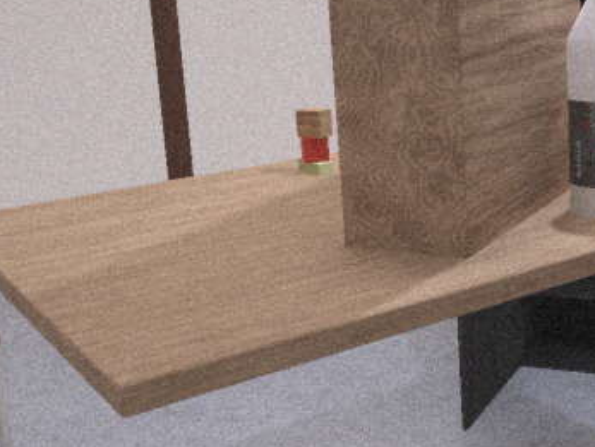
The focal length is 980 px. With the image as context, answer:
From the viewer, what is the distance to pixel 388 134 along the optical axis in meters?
1.148

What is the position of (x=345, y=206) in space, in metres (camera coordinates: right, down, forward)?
(0.059, -0.021, 1.208)

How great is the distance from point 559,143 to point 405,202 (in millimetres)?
336

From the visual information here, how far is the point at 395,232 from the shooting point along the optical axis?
1.176m

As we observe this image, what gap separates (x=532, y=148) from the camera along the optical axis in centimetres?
127.7

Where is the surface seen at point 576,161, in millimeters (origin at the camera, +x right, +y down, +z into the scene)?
(368, -80, 1254)

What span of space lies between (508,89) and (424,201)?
0.188 m

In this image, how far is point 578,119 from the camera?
123.5cm

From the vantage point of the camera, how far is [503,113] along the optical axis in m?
1.185

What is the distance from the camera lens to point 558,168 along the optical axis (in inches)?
53.83

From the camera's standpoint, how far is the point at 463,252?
1.130m

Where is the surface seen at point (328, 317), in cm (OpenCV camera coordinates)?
(3.1, 9.3, 98.1)

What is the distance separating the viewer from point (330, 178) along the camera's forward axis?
5.328 ft

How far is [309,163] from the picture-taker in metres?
1.674
